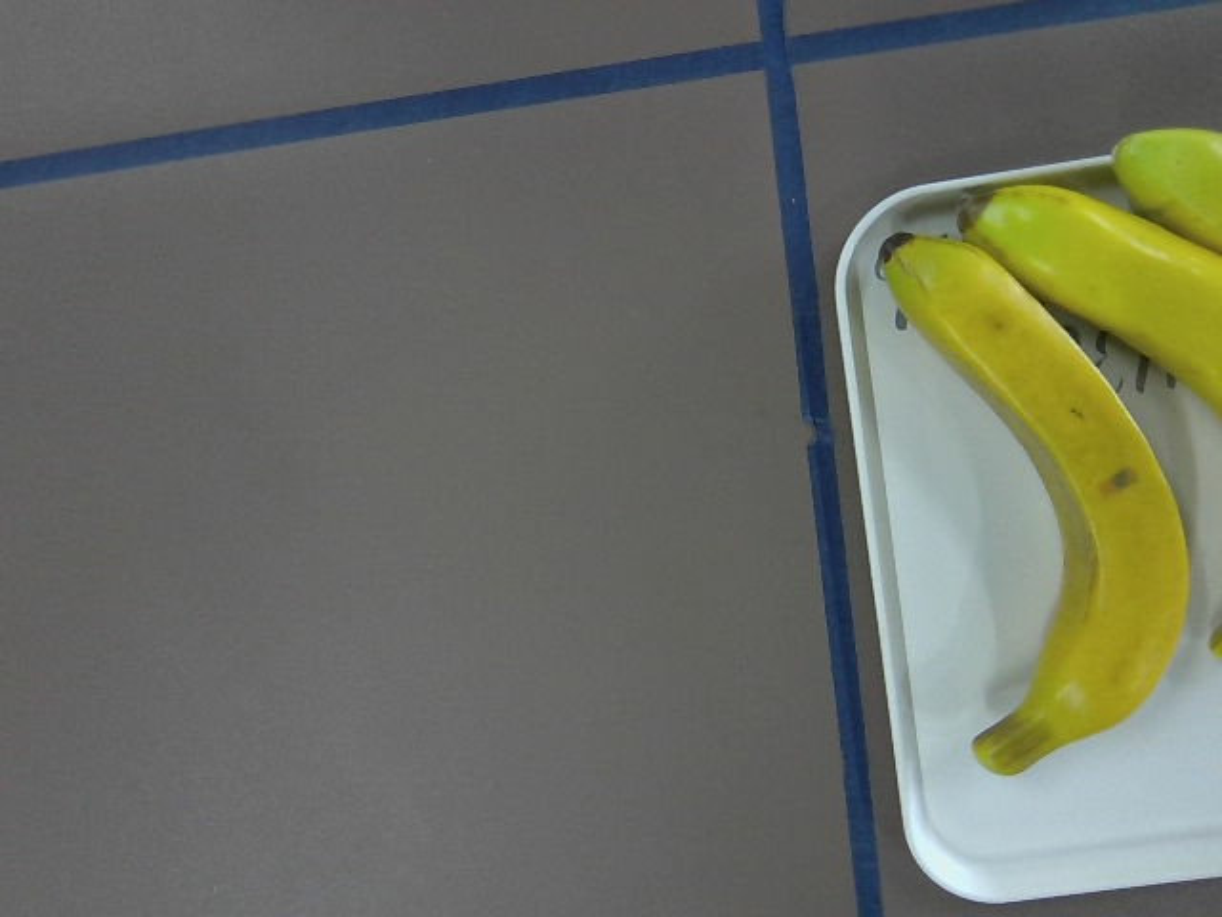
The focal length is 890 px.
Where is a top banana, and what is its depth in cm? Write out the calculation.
Pixel: (1169, 170)
Endpoints: (1167, 128), (1167, 226)
Size in the image = 226 - 128 = 98 px
Physical size ≈ 3.1 cm
Distance from the camera = focal length · physical size / size in the image = 890 · 3.1 / 98 = 28.2 cm
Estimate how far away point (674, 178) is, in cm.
32.3
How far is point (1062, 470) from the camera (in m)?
0.296
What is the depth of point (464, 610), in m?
0.345
